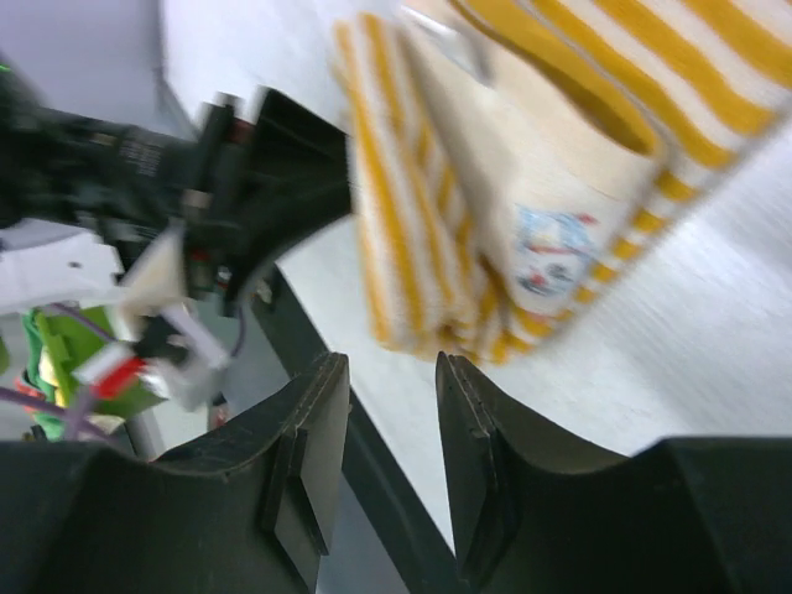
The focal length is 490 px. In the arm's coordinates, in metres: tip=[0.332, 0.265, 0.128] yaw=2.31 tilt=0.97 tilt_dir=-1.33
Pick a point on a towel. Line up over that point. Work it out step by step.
Towel: at (592, 118)
Where the gripper would land: (574, 274)
Offset right in the picture ≈ -0.006 m (measured parallel to the ground, though from here the point appears right of the landing spot)
Offset up in the picture ≈ 0.062 m
Picture right, in the arm's axes = (cos(yaw), sin(yaw)) = (cos(2.31), sin(2.31)) = (-0.674, 0.739)
Picture up, in the arm's axes = (-sin(yaw), cos(yaw)) = (-0.739, -0.674)
Move = offset right × picture right + offset up × picture up = -0.006 × (-0.674, 0.739) + 0.062 × (-0.739, -0.674) = (-0.042, -0.046) m
Target = tip + move = (0.332, 0.265) + (-0.042, -0.046) = (0.290, 0.219) m
Distance to move = √((-0.042)² + (-0.046)²) = 0.062 m
Lined up before the move (within 0.02 m)? 0.062 ≥ 0.02, so no
